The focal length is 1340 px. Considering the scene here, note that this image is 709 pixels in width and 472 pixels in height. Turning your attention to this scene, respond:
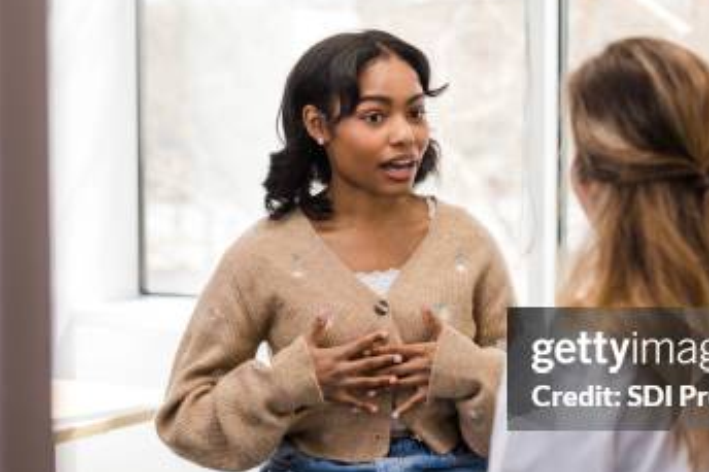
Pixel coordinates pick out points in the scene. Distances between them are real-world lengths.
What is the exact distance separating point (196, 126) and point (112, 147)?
0.20 metres

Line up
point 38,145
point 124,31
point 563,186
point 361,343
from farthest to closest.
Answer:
1. point 124,31
2. point 563,186
3. point 361,343
4. point 38,145

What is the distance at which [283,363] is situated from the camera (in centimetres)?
147

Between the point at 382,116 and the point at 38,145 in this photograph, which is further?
the point at 382,116

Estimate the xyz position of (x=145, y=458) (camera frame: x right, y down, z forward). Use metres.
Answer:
(-0.41, 0.44, 2.66)

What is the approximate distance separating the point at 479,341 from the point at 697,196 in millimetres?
719

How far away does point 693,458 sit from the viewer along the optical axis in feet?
2.82

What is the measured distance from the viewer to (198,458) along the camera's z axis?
155cm

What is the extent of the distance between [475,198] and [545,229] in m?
0.20

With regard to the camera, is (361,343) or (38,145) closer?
(38,145)

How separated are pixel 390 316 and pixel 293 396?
0.15 m

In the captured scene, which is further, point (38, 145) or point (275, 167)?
point (275, 167)

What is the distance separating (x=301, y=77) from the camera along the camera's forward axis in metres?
1.58

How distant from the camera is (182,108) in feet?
9.75

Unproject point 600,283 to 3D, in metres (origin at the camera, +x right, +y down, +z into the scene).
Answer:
(0.17, 0.03, 0.90)

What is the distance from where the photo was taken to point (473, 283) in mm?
1578

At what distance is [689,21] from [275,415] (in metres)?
1.28

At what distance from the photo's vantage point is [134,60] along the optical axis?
2998mm

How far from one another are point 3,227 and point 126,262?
2.40 m

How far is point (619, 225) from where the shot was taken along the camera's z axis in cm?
90

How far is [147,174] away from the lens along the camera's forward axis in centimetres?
303

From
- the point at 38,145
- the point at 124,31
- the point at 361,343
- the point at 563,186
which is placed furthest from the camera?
the point at 124,31

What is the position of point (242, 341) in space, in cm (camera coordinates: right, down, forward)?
(-13, 12, 158)
